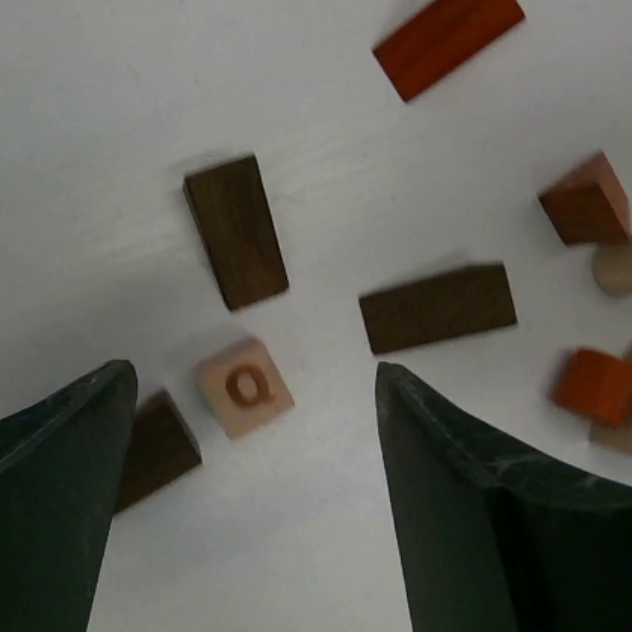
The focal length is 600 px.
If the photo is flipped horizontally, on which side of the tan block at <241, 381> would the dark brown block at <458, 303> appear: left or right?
left
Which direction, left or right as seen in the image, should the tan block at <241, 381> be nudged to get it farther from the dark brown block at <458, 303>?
left
